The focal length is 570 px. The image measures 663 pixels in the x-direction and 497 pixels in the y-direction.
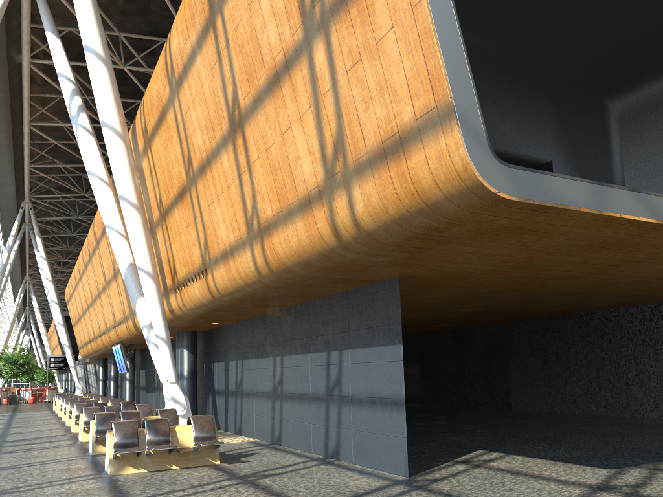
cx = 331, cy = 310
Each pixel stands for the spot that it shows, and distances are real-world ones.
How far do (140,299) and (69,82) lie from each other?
6974 mm

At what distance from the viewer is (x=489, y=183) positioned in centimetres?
487

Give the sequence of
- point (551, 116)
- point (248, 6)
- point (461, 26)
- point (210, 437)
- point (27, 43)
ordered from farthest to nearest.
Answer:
point (27, 43) → point (551, 116) → point (461, 26) → point (210, 437) → point (248, 6)

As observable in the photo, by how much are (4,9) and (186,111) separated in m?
11.0

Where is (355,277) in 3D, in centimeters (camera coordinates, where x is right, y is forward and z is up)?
(36, 878, 51)

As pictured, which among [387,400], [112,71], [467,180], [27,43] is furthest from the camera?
[27,43]

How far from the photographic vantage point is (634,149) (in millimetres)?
15111

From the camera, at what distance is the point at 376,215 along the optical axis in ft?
20.1

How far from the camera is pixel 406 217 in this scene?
582cm

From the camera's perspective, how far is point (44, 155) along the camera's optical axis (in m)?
38.9

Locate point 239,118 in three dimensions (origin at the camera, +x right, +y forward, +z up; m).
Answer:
(-1.36, 8.43, 2.83)

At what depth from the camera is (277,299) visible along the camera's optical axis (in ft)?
36.5

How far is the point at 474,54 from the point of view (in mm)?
12642

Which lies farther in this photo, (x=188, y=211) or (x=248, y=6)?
(x=188, y=211)

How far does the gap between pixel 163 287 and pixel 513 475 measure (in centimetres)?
997

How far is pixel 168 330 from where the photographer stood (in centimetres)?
1446

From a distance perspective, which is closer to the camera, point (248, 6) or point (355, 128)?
point (355, 128)

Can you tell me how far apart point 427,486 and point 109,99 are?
11.1 meters

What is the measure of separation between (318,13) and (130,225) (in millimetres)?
9029

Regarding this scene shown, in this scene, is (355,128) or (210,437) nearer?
(355,128)

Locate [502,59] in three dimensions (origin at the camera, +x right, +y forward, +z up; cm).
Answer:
(389, 1301, 571)

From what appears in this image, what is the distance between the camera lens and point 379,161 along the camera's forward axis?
5.77m

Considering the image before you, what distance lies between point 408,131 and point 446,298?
6.86m
